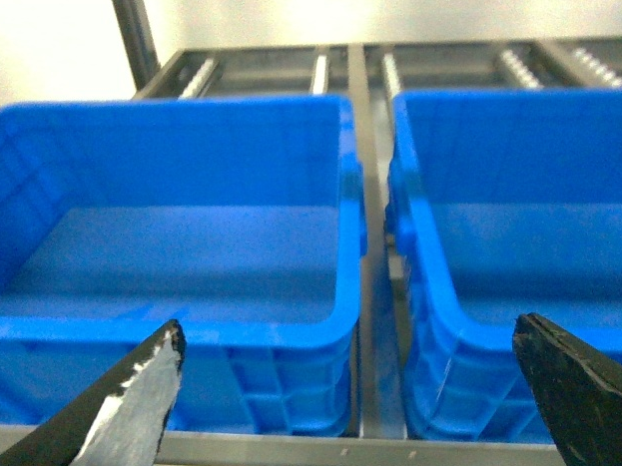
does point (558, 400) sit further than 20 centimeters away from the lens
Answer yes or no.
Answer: no
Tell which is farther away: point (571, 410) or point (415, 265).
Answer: point (415, 265)
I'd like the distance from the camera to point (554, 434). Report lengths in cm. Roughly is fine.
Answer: 9 centimeters
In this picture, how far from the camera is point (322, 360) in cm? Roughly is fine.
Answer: 24 centimeters
